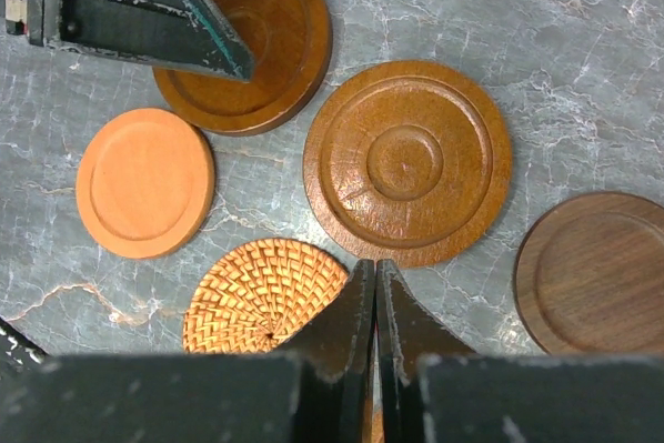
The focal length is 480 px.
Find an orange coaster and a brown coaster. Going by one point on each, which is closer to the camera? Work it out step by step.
Orange coaster: at (146, 167), depth ≈ 28.2 cm
Brown coaster: at (408, 146), depth ≈ 25.5 cm
Depths: 25.5 < 28.2
Closer to the camera: brown coaster
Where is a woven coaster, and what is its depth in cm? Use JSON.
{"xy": [273, 283], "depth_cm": 26.2}
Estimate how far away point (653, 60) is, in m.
0.242
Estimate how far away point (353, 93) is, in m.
0.259
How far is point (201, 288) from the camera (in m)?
0.270
